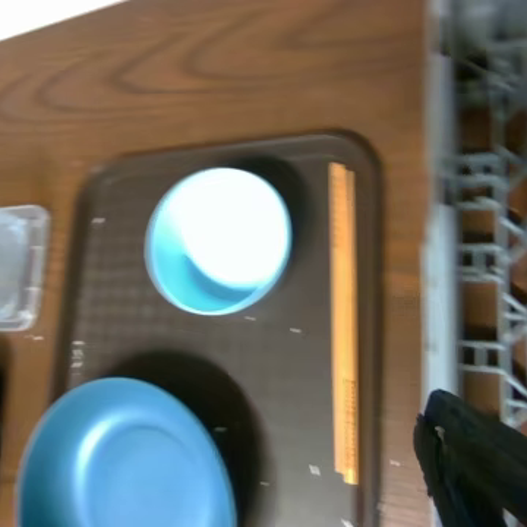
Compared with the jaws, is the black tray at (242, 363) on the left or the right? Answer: From what I can see, right.
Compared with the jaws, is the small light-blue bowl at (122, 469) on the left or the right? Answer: From what I can see, left.
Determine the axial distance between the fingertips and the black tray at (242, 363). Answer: About 25.5 cm, forward only.
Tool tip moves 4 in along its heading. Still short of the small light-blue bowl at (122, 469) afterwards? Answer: yes
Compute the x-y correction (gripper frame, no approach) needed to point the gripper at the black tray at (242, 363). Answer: The sideways and vertical offset from the gripper's axis to the black tray at (242, 363) is 3.3 cm right and 17.2 cm down.
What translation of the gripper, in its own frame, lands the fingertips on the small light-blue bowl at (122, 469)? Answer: It's 7.2 cm left, 27.4 cm down and 23.6 cm forward in the gripper's frame.
